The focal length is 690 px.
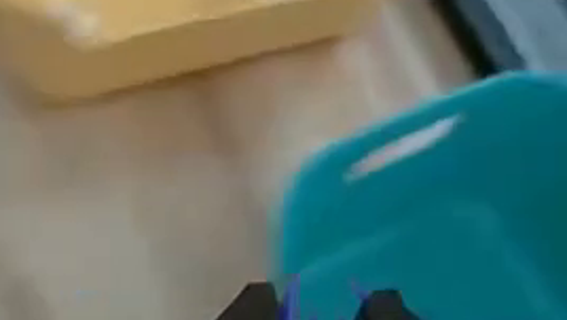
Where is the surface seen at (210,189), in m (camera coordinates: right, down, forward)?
(-0.031, 0.013, 0.287)

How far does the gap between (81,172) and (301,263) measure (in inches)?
3.80

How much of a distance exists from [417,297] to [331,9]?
128 millimetres

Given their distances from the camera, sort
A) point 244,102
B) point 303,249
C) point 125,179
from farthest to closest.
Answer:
1. point 244,102
2. point 125,179
3. point 303,249

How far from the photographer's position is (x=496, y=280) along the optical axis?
291 mm

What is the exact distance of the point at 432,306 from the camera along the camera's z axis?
28.0 cm

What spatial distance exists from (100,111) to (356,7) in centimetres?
12.1

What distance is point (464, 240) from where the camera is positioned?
0.298 metres

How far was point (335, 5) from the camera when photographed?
0.992 ft

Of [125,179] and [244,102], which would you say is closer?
[125,179]

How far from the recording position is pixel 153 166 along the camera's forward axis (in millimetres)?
287

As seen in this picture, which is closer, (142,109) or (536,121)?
(536,121)

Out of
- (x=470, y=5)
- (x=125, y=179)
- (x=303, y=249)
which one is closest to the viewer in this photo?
(x=303, y=249)

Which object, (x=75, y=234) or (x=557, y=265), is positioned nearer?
(x=75, y=234)

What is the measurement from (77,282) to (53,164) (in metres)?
0.052

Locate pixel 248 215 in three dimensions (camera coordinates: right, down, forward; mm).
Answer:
(-15, 23, 286)

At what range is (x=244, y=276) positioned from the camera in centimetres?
27.2

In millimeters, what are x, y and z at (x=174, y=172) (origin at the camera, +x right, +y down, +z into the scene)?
(-46, 6, 287)

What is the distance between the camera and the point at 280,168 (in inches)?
11.83

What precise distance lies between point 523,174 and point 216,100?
135 mm

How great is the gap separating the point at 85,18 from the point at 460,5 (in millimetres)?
185

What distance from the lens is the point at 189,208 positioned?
0.922 ft

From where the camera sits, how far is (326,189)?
23.0cm
